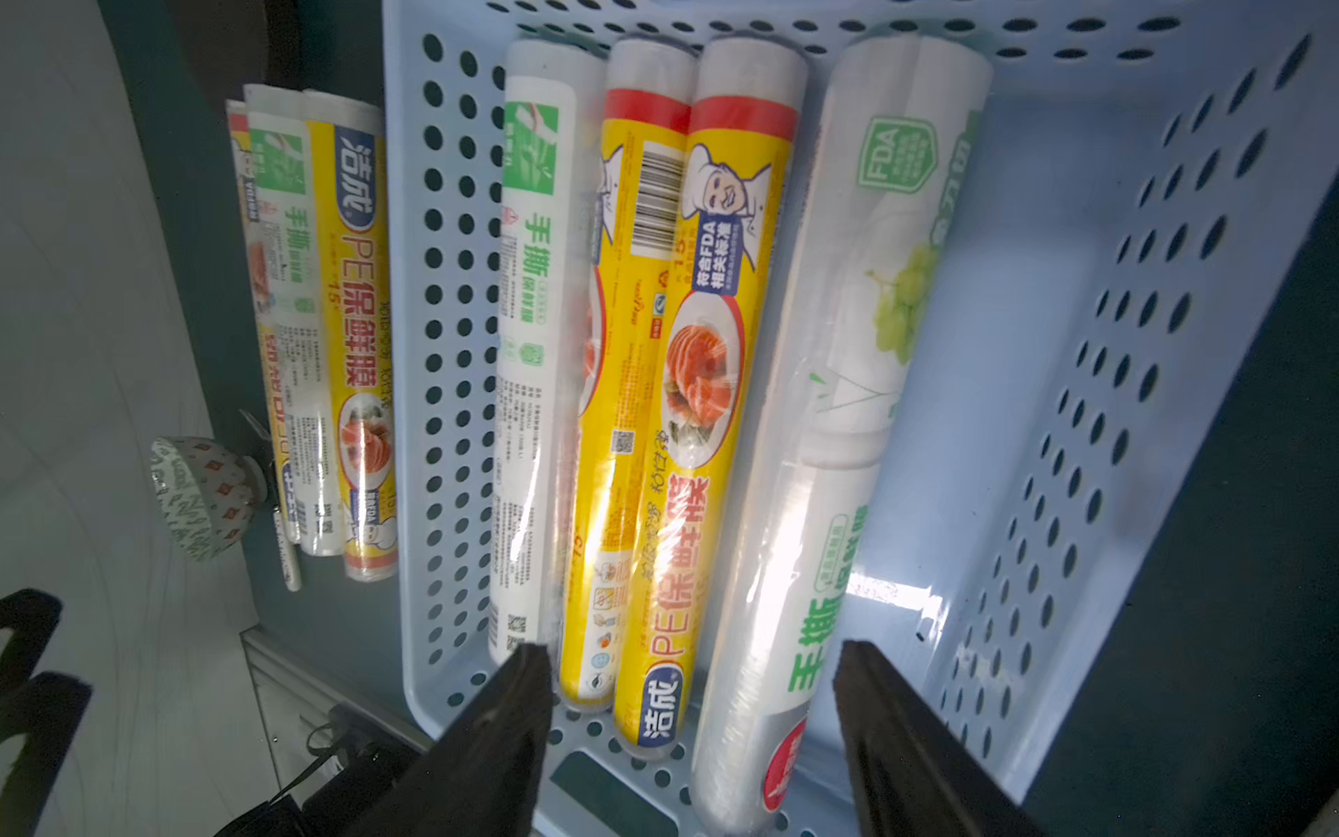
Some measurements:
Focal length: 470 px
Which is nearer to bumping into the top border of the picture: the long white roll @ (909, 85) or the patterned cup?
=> the long white roll
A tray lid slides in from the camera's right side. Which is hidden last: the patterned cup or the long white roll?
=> the patterned cup
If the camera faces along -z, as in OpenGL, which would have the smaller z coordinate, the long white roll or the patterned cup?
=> the patterned cup
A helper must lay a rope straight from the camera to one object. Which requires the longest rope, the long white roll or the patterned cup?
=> the patterned cup
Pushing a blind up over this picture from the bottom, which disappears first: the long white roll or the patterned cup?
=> the patterned cup
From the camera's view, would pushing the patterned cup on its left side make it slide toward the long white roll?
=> yes
